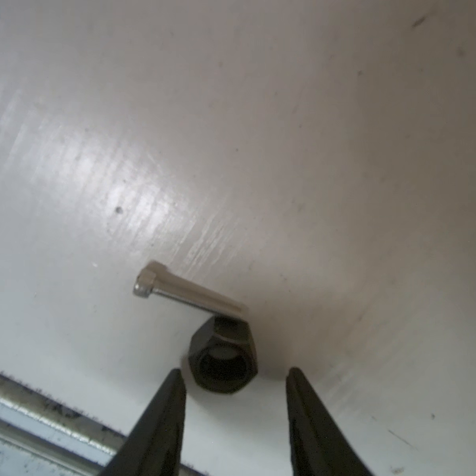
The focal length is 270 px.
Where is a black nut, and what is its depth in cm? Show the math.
Location: (223, 362)
Edge pixels: (215, 315), (227, 393)
Apparent size = √((227 − 215)² + (393 − 315)²) = 79 px
Actual size ≈ 2.6 cm
Distance from the camera = focal length × actual size ÷ apparent size = 270 × 2.6 ÷ 79 = 8.9 cm
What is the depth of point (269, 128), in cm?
7.5
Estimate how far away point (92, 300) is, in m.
0.090
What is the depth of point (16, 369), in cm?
9.7
